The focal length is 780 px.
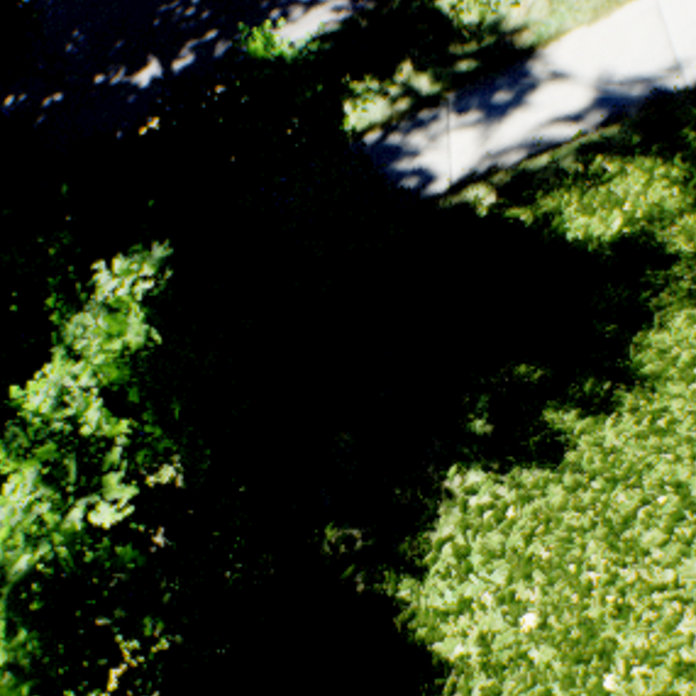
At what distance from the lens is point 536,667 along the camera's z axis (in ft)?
11.4

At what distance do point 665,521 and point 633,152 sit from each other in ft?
9.18

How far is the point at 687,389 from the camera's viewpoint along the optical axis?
3.95 meters

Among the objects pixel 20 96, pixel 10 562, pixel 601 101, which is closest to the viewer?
pixel 10 562

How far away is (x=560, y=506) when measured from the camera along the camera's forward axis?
3903mm

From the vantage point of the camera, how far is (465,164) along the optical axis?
626 cm

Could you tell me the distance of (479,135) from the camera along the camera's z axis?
20.8ft

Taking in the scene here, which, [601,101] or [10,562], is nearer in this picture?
[10,562]

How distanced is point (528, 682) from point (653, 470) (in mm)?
1228

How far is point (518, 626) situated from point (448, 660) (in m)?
0.42

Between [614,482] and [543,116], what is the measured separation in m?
3.25

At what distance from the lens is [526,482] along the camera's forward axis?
4.20m

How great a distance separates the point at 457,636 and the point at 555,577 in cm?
58

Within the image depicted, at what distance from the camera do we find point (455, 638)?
3.85 metres

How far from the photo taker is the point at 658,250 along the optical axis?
15.4ft

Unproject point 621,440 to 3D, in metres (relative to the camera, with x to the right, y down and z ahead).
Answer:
(1.47, 0.51, 4.03)

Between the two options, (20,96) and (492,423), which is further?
(20,96)

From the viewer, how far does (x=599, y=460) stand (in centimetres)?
404

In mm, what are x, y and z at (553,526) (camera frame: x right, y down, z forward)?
(1077, 936, 3908)

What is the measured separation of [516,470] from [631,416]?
687mm

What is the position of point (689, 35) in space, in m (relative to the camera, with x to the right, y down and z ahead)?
(2.46, -2.19, 5.62)

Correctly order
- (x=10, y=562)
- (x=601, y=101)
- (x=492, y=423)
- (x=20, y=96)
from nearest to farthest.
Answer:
(x=10, y=562), (x=492, y=423), (x=601, y=101), (x=20, y=96)

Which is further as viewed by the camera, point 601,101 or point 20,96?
point 20,96
